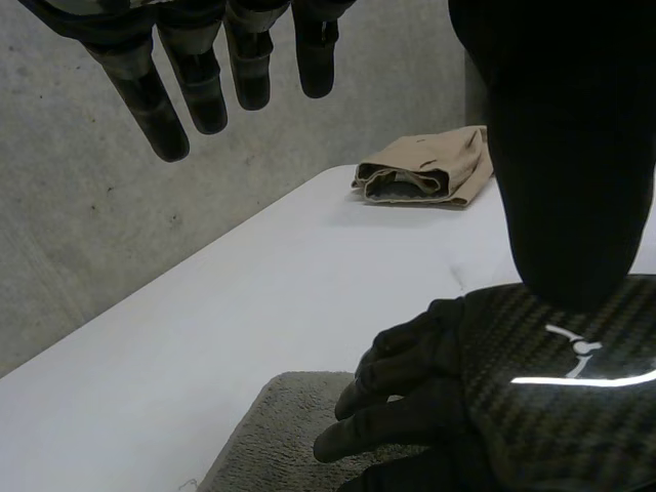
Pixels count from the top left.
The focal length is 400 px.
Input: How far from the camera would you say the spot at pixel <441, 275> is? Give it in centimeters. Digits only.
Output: 44.9
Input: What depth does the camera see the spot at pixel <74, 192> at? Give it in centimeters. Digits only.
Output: 60.1
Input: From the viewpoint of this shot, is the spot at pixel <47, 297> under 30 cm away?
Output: nope
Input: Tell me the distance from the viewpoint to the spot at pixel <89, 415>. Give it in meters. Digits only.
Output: 0.411
